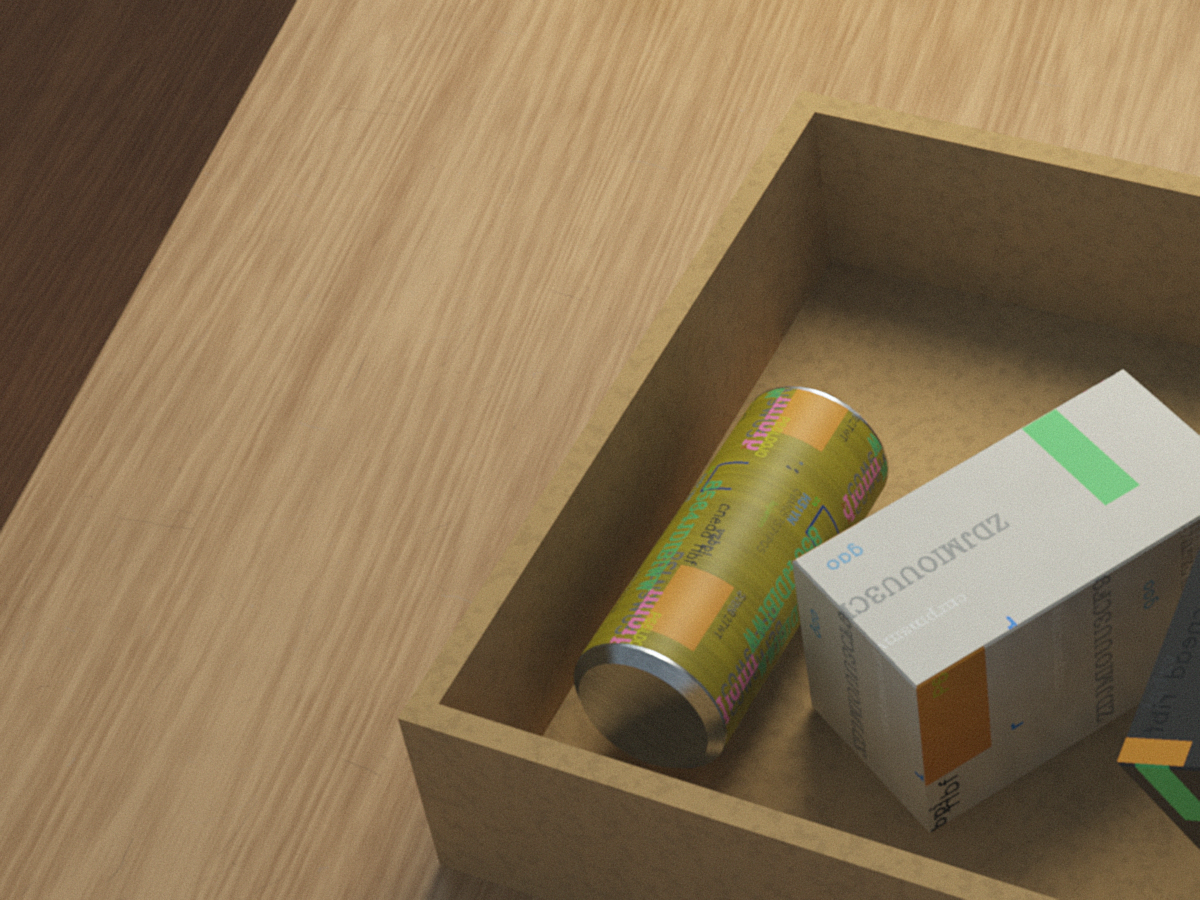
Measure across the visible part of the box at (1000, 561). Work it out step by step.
Real size: about 9.5 cm
Endpoints: (948, 471), (1097, 728)
Apparent size = sqrt((1097 - 948)^2 + (728 - 471)^2) = 297 px
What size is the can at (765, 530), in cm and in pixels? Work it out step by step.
Real size: about 13.9 cm
Endpoints: (621, 748), (849, 406)
Apparent size = sqrt((849 - 621)^2 + (748 - 406)^2) = 411 px
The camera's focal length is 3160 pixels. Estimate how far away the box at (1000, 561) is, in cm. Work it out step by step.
Depth = focal length * real size / apparent size = 3160 * 9.5 / 297 = 101.1 cm
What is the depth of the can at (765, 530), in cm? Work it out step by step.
Depth = focal length * real size / apparent size = 3160 * 13.9 / 411 = 106.9 cm
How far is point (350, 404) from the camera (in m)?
1.147
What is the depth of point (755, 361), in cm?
111.7
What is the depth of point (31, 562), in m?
1.114
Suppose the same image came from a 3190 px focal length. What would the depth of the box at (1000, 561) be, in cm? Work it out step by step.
Depth = focal length * real size / apparent size = 3190 * 9.5 / 297 = 102.0 cm
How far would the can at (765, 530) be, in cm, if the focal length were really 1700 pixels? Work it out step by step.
Depth = focal length * real size / apparent size = 1700 * 13.9 / 411 = 57.5 cm
